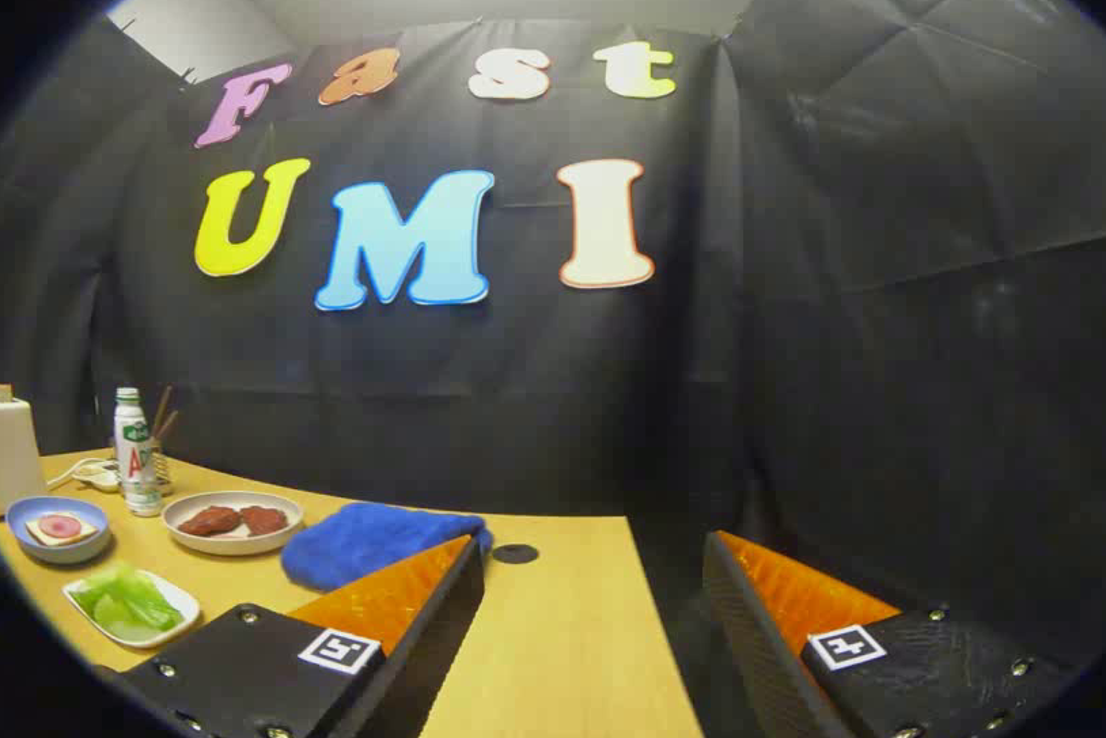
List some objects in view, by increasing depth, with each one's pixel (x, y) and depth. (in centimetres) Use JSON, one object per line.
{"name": "blue towel", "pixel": [359, 540], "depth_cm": 36.3}
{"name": "blue letter M", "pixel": [371, 233], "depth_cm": 74.5}

